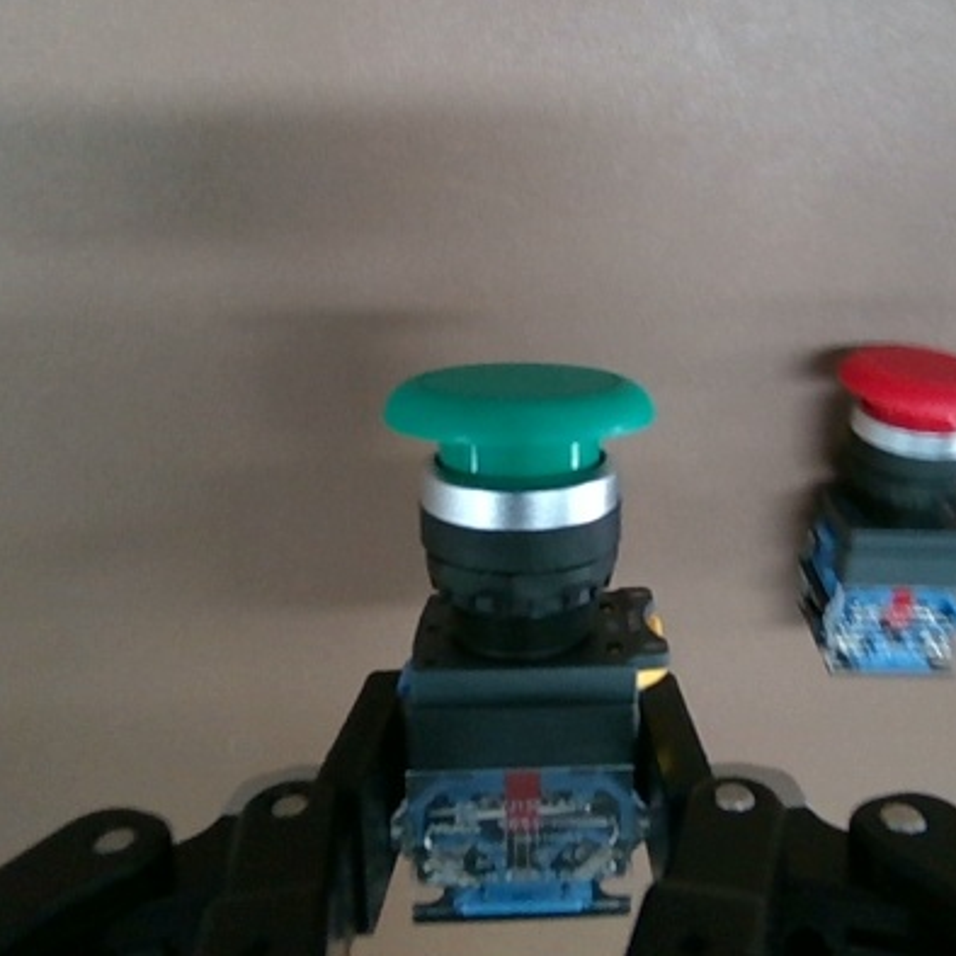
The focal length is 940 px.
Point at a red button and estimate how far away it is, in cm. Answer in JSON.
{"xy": [920, 387], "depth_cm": 21.4}
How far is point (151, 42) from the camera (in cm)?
20.7
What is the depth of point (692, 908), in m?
0.09
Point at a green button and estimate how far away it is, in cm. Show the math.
Location: (520, 411)
Opposite edges: (384, 420), (651, 420)
Size in the image = 651 - 384 = 267 px
Actual size ~ 3.8 cm
Distance from the camera = focal length * actual size / size in the image = 940 * 3.8 / 267 = 13.4 cm
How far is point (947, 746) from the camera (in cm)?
27.2
